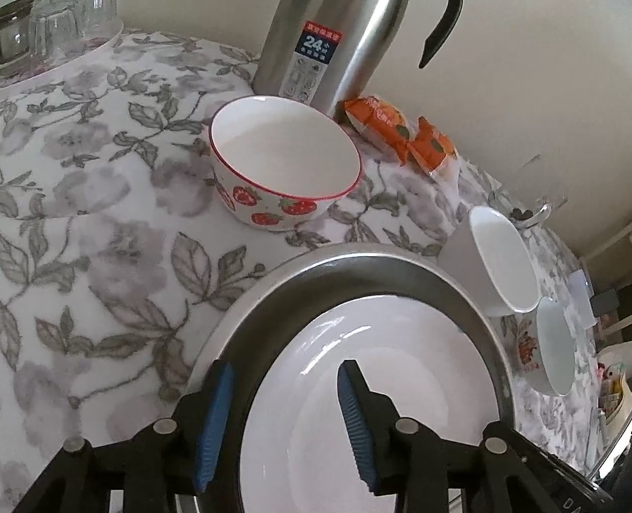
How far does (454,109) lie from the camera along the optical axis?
43.5cm

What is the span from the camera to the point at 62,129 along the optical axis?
20.6 cm

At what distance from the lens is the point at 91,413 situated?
0.414 feet

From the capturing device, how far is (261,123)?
9.61 inches

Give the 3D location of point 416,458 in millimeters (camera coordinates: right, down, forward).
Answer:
(26, 48, 60)

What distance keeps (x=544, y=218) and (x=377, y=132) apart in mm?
256

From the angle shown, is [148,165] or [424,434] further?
[148,165]

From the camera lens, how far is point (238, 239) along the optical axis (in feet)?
0.727

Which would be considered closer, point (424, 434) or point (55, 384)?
point (424, 434)

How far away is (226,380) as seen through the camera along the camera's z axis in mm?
98

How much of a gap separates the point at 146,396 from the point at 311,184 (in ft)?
0.699

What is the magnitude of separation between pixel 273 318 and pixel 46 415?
0.154 meters

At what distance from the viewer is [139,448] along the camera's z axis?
0.187 feet

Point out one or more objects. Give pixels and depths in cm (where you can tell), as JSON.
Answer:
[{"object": "steel thermos jug", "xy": [334, 18]}, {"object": "flowered cloth", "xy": [31, 244], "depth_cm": 15.1}, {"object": "strawberry bowl", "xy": [283, 164], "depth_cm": 27.1}, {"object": "small glass pot", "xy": [10, 37]}, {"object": "wide steel dish", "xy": [384, 260], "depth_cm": 18.4}, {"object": "white plate", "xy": [384, 386]}]

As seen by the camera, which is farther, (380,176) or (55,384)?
(380,176)

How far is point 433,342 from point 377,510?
0.110 m

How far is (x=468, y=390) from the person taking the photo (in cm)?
17.7

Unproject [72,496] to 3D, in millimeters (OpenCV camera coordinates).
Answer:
(-53, 52, 36)
